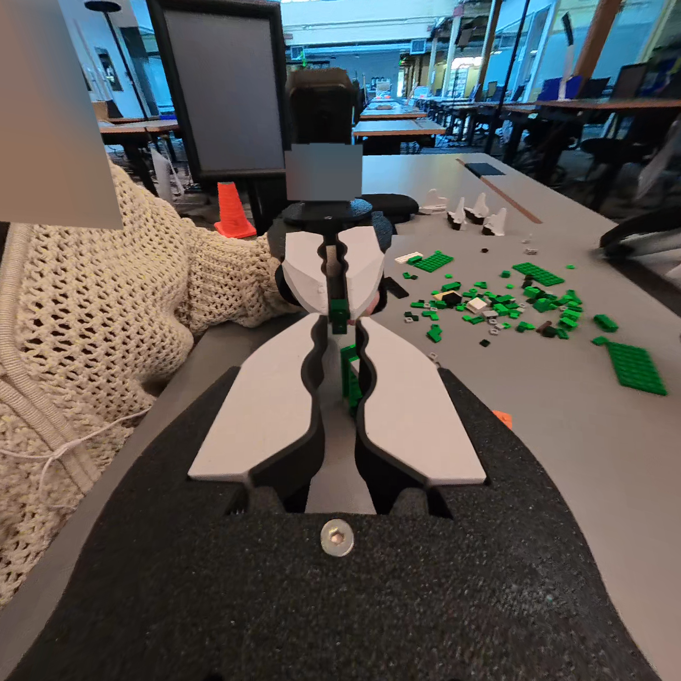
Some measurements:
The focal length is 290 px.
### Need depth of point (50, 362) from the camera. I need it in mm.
177

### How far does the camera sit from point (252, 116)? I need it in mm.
651

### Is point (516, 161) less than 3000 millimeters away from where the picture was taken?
nope

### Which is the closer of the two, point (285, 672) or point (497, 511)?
point (285, 672)

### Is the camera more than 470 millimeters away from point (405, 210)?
yep

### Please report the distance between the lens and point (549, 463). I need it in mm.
214

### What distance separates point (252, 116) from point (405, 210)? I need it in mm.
411

